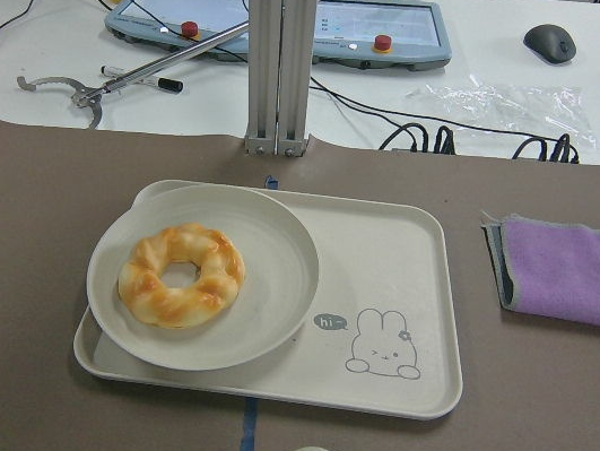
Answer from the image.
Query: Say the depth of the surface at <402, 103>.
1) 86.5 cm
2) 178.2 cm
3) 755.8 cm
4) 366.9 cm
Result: 1) 86.5 cm
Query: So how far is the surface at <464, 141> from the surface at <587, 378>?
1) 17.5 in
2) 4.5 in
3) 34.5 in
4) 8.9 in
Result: 1) 17.5 in
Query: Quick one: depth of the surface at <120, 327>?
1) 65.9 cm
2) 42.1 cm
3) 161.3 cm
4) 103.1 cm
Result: 2) 42.1 cm
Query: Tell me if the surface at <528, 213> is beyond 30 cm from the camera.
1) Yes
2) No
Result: 1) Yes
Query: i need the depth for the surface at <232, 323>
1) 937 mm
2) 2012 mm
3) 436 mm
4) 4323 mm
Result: 3) 436 mm
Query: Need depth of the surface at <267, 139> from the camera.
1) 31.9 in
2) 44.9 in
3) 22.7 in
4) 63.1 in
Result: 3) 22.7 in
